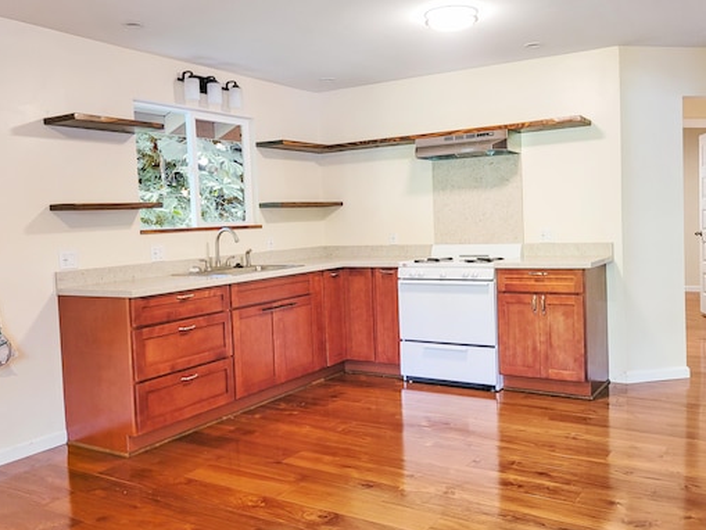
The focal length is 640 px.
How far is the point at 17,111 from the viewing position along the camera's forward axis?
3482 mm

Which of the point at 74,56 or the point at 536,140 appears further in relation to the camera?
the point at 536,140

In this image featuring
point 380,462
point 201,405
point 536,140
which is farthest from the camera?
point 536,140

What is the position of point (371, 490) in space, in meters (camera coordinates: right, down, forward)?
(0.08, 1.01, 2.89)

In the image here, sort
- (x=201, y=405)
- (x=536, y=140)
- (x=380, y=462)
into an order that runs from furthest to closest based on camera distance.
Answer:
1. (x=536, y=140)
2. (x=201, y=405)
3. (x=380, y=462)

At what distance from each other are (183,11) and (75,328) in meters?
1.82

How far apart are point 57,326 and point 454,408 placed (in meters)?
2.42

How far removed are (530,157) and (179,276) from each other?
2.64 metres

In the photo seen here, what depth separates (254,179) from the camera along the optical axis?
5080 mm

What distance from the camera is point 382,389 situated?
15.2ft

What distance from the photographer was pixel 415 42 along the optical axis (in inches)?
161

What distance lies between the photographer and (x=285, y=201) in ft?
17.3

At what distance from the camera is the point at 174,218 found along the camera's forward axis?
14.7 feet

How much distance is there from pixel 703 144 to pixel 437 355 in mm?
4460

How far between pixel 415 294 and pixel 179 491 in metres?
2.23

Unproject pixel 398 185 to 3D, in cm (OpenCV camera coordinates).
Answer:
(38, -67, 533)

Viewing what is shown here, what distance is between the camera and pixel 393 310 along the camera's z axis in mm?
4827

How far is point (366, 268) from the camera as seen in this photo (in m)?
4.93

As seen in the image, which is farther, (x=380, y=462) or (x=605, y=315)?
(x=605, y=315)

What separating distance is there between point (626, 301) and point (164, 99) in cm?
347

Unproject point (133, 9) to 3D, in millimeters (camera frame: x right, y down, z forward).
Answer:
(-1120, -1310, 3291)

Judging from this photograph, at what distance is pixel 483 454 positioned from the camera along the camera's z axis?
128 inches

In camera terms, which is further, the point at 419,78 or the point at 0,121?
the point at 419,78
